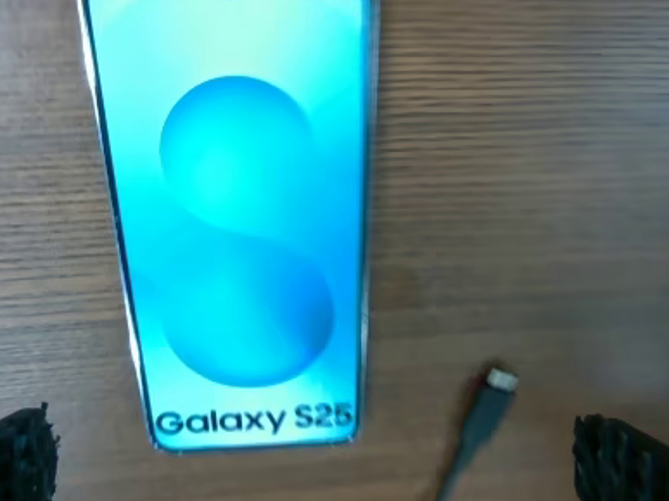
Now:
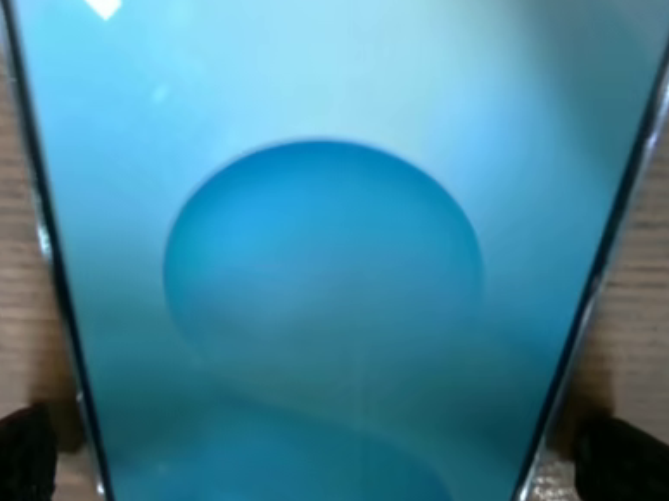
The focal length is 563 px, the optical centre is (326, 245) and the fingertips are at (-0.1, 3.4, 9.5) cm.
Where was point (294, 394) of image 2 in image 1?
[237, 227]
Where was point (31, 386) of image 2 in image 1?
[84, 245]
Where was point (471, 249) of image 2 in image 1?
[303, 121]
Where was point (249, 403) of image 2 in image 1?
[213, 235]
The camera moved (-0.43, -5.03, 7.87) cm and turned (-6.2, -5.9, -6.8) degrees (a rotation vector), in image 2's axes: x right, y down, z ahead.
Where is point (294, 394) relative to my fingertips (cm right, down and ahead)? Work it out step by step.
Same point in image 1: (237, 227)
Lens distortion: small
Corrected for the turn = (237, 227) rotated by (6.2, 5.9, 6.8) degrees = (301, 159)
Parallax in y = 159 - 394 = -235 px
Pixels from centre = 159 - 245 = -86 px
Depth = (focal length · move down - pixels from centre · move ahead) / parallax = (563 · (-5.03) - (-86) · 7.87) / (-235) = (-2831.89 - (-676.82)) / (-235) = -2155.07 / (-235) = 9.2 cm
Right of the camera = (x - centre x) · depth / focal length = (294 - 326) · 9.2 / 563 = -0.5 cm
Down from the camera = (y - centre y) · depth / focal length = (394 - 245) · 9.2 / 563 = 2.4 cm
Offset = (right, down, depth) - fingertips = (-0.5, 2.4, 9.2) - (-0.1, 3.4, 9.5) = (-0.4, -1.0, -0.3) cm
Between the fingers? yes
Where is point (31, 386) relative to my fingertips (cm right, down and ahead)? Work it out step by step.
Same point in image 1: (84, 245)
Lens distortion: small
Corrected for the turn = (84, 245) rotated by (6.2, 5.9, 6.8) degrees = (153, 161)
Parallax in y = 161 - 386 = -225 px
Pixels from centre = 161 - 245 = -84 px
Depth = (focal length · move down - pixels from centre · move ahead) / parallax = (563 · (-5.03) - (-84) · 7.87) / (-225) = (-2831.89 - (-661.08)) / (-225) = -2170.81 / (-225) = 9.6 cm
Right of the camera = (x - centre x) · depth / focal length = (31 - 326) · 9.6 / 563 = -5.0 cm
Down from the camera = (y - centre y) · depth / focal length = (386 - 245) · 9.6 / 563 = 2.4 cm
Offset = (right, down, depth) - fingertips = (-5.0, 2.4, 9.6) - (-0.1, 3.4, 9.5) = (-4.9, -1.0, 0.1) cm
Between the fingers? no
